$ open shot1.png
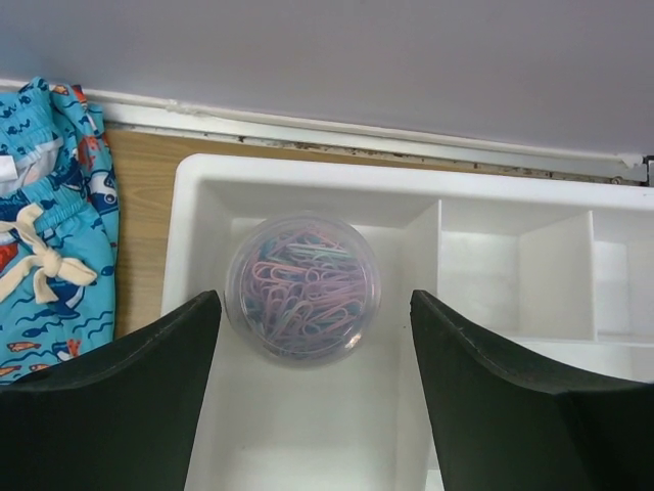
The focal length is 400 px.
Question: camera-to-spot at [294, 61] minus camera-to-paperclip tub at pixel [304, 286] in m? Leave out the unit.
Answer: 0.177

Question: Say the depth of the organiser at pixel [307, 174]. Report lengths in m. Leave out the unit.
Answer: 0.147

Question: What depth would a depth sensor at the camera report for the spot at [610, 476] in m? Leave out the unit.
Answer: 0.049

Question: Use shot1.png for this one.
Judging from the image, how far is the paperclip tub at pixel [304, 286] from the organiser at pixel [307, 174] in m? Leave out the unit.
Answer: 0.047

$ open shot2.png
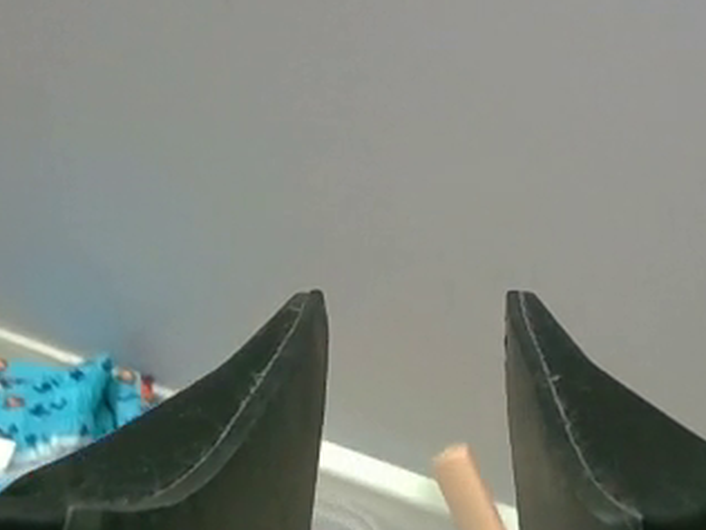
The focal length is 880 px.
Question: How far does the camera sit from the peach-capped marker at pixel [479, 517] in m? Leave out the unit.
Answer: 0.251

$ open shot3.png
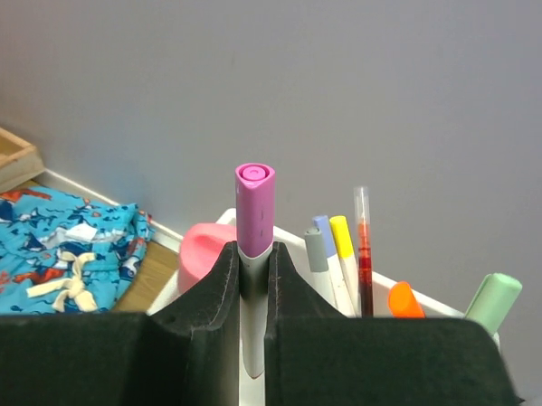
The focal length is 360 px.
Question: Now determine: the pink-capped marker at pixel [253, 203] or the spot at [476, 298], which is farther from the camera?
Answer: spot at [476, 298]

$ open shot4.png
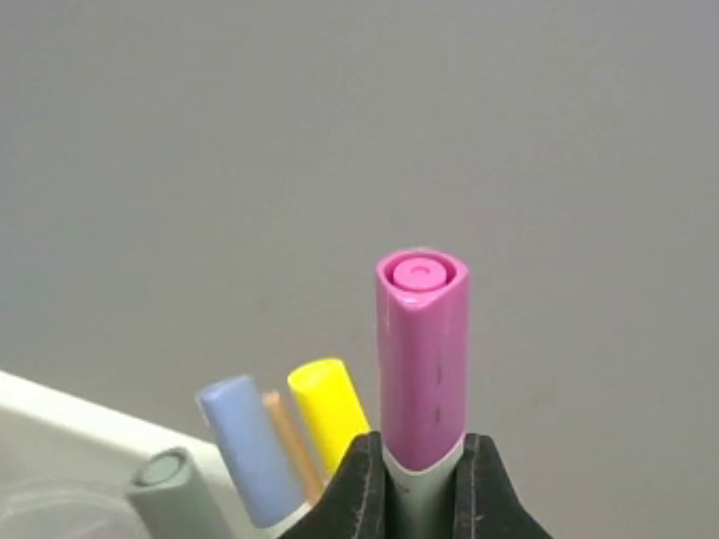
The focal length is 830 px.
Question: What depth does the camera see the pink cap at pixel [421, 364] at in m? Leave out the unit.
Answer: 0.109

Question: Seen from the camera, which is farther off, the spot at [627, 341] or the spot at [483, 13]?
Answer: spot at [627, 341]

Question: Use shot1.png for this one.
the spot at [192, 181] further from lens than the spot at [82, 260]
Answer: No

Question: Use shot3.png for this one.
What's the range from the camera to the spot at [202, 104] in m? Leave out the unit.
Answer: 0.457

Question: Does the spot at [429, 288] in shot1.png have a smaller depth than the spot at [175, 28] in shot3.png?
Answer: Yes

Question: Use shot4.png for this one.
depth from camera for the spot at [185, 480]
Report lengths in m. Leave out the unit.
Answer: 0.141

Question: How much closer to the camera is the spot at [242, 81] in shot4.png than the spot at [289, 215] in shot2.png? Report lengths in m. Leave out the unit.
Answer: 0.135

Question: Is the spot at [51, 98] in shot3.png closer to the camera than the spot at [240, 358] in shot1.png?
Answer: No

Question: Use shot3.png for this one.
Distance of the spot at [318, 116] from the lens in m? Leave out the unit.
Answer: 0.401

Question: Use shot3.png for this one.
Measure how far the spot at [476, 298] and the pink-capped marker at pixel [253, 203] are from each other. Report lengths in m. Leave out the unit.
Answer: 0.225

